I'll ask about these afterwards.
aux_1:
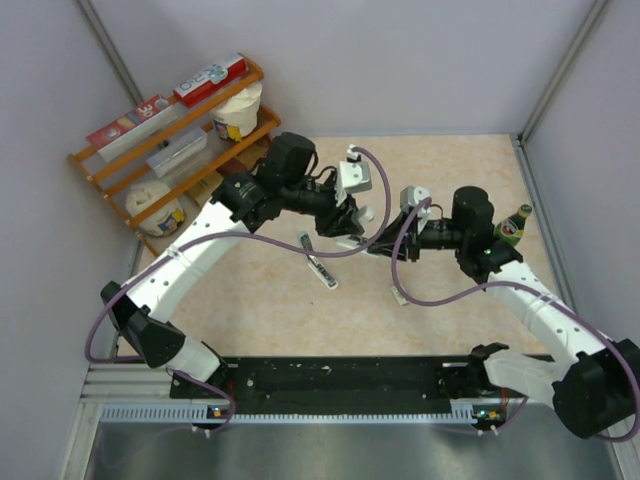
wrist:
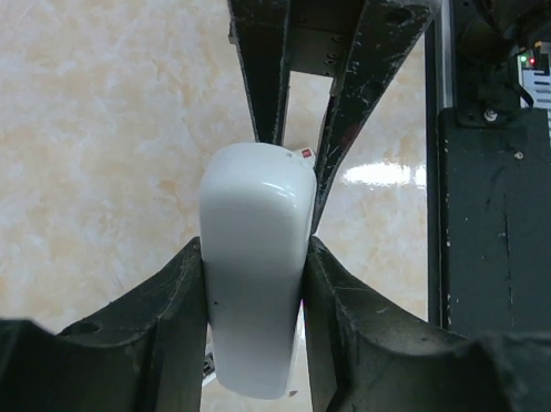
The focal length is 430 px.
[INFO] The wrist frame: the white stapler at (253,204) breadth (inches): 1.1
